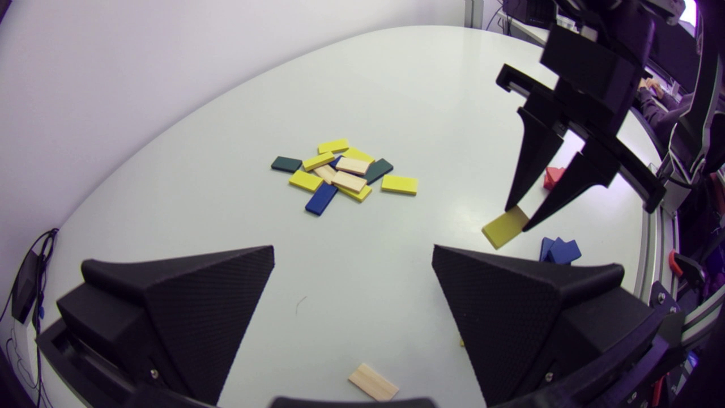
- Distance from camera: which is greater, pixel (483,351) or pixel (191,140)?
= pixel (191,140)
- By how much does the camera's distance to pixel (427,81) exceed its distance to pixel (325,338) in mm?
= 275
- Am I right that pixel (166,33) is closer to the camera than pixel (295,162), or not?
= No
